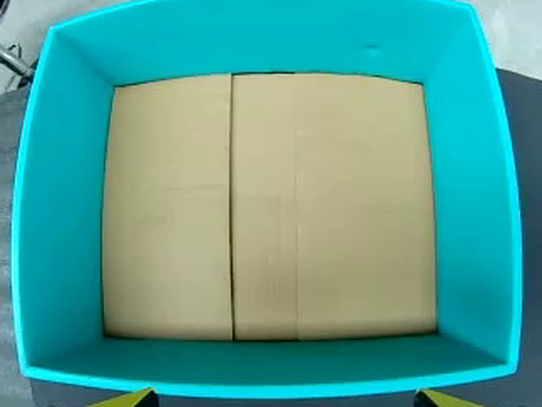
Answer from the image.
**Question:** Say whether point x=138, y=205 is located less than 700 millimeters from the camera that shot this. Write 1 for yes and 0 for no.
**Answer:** 1

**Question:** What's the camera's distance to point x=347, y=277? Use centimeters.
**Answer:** 33.4

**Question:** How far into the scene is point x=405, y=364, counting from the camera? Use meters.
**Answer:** 0.222

